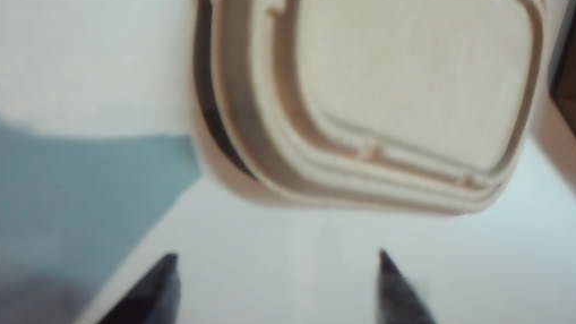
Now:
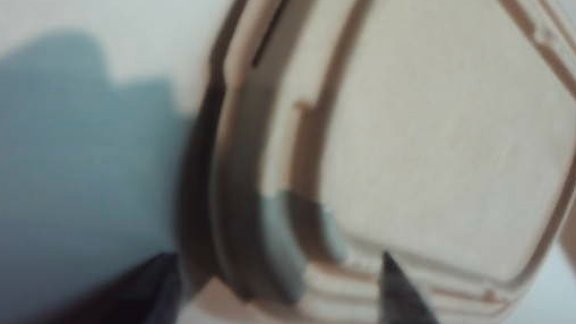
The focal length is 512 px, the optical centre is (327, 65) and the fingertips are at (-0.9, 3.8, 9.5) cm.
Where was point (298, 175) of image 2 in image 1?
[279, 67]
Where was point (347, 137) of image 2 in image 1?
[316, 40]
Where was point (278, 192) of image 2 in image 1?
[266, 79]
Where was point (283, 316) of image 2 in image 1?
[288, 182]
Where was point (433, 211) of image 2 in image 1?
[403, 103]
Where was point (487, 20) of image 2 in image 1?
out of view
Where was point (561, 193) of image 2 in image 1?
[525, 91]
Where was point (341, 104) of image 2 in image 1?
[305, 10]
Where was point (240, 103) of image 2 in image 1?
[224, 15]
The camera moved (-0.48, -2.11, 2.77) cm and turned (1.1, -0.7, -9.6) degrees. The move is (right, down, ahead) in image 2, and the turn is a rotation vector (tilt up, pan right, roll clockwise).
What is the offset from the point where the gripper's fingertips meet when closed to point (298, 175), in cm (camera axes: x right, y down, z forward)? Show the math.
Match in image 1: (279, 67)
Lens distortion: small
Corrected for the turn = (279, 67) rotated by (-1.1, 0.7, 9.6) degrees = (285, 69)
Shift in y = 69 - 175 = -106 px
Pixels from centre = 69 - 65 = 4 px
Depth = (focal length * move down - pixels from centre * move ahead) / shift = (512 * (-2.11) - 4 * 2.77) / (-106) = (-1080.32 - 11.08) / (-106) = -1091.4 / (-106) = 10.3 cm
Right of the camera = (x - centre x) * depth / focal length = (298 - 327) * 10.3 / 512 = -0.6 cm
Down from the camera = (y - centre y) * depth / focal length = (175 - 65) * 10.3 / 512 = 2.2 cm
Offset = (right, down, depth) - fingertips = (-0.6, 2.2, 10.3) - (-0.9, 3.8, 9.5) = (0.3, -1.6, 0.8) cm
Between the fingers? maybe
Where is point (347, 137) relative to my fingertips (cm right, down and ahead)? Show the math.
Match in image 1: (316, 40)
Lens distortion: small
Corrected for the turn = (316, 40) rotated by (-1.1, 0.7, 9.6) degrees = (326, 49)
Shift in y = 49 - 137 = -88 px
Pixels from centre = 49 - 65 = -16 px
Depth = (focal length * move down - pixels from centre * move ahead) / shift = (512 * (-2.11) - (-16) * 2.77) / (-88) = (-1080.32 - (-44.32)) / (-88) = -1036 / (-88) = 11.8 cm
Right of the camera = (x - centre x) * depth / focal length = (347 - 327) * 11.8 / 512 = 0.5 cm
Down from the camera = (y - centre y) * depth / focal length = (137 - 65) * 11.8 / 512 = 1.7 cm
Offset = (right, down, depth) - fingertips = (0.5, 1.7, 11.8) - (-0.9, 3.8, 9.5) = (1.4, -2.1, 2.3) cm
Between the fingers? no
